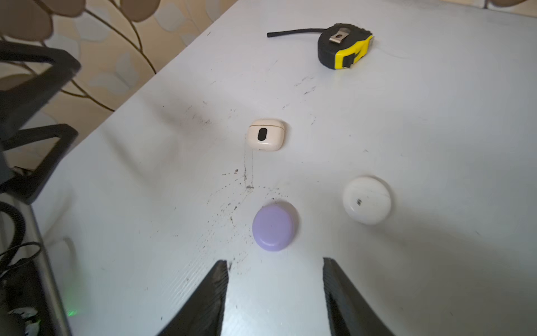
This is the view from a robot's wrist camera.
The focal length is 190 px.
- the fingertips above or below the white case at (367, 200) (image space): below
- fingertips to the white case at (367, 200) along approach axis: 11 centimeters
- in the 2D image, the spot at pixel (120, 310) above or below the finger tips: below
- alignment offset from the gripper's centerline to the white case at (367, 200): 10 centimeters right and 4 centimeters down
